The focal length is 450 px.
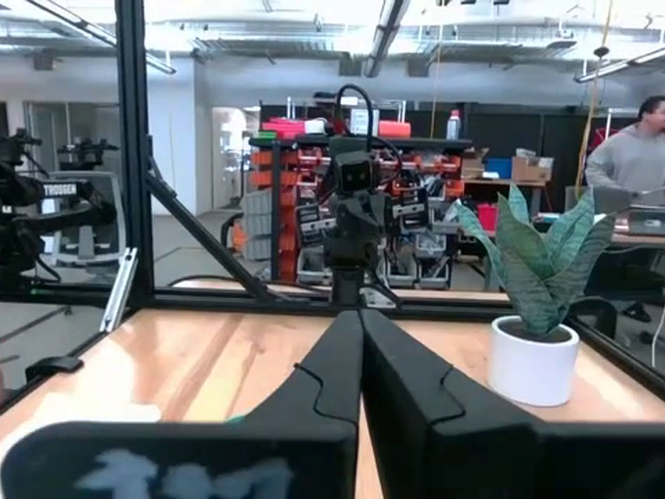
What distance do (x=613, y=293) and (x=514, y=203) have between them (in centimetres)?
248.9

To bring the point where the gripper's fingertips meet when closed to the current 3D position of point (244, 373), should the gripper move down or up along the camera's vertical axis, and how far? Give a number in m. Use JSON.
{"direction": "down", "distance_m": 0.136}

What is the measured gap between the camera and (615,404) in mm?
514

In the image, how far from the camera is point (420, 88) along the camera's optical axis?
4.611 meters

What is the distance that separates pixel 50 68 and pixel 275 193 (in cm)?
364.2

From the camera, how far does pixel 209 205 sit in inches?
193.83

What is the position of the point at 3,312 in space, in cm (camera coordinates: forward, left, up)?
(285.5, 219.4, -42.0)

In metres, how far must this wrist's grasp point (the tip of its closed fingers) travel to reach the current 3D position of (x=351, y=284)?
0.658

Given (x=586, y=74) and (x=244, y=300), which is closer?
(x=244, y=300)

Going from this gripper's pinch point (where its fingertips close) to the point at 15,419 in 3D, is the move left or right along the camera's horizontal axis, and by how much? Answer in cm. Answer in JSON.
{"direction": "left", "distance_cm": 31.9}

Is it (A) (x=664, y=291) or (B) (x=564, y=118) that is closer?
(A) (x=664, y=291)

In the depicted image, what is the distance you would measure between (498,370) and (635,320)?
303.9 centimetres

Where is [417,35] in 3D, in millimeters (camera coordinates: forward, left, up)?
(4401, -827, 2096)

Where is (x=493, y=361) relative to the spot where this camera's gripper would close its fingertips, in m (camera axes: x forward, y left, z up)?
(0.429, -0.185, -0.114)

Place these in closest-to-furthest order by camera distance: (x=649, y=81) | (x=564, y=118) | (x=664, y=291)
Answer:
(x=664, y=291) → (x=564, y=118) → (x=649, y=81)

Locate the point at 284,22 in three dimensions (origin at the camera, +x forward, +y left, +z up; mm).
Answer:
(4552, 497, 2323)

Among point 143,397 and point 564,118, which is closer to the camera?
point 143,397

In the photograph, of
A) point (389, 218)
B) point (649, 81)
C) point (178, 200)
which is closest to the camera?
point (389, 218)

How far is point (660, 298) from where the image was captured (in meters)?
2.611

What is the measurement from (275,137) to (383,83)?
2517 millimetres

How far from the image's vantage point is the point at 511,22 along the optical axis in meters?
4.176

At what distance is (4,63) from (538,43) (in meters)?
5.398

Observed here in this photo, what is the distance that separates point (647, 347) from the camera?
2.665m

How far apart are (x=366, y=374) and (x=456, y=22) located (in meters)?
4.804

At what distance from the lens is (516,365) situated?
510mm

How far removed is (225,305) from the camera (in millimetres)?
767

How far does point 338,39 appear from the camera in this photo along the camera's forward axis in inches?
179.38
